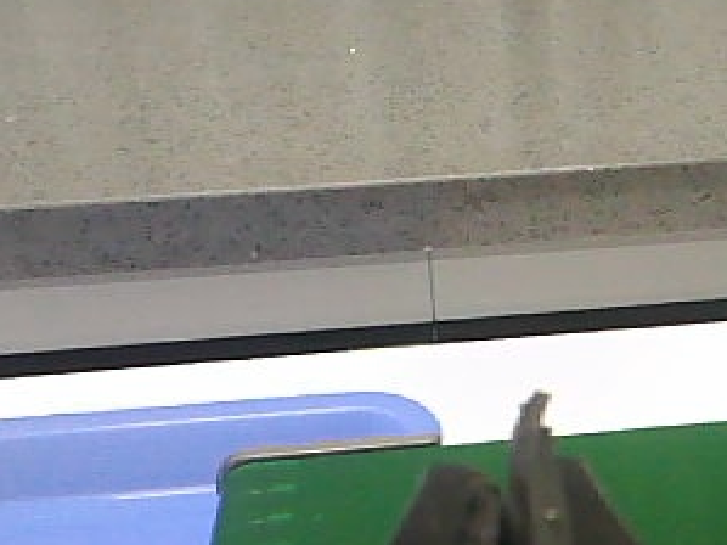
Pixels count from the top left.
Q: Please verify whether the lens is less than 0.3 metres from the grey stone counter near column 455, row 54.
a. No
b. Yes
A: a.
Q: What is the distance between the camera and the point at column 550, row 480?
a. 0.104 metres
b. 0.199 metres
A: a.
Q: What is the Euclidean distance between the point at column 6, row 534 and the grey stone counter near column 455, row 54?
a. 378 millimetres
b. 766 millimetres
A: a.
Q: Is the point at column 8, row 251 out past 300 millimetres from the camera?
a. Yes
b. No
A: a.
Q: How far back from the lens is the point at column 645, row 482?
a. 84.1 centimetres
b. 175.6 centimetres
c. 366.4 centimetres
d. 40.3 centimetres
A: d.
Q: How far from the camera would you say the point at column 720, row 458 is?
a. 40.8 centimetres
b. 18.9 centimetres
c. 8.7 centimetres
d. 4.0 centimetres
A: a.
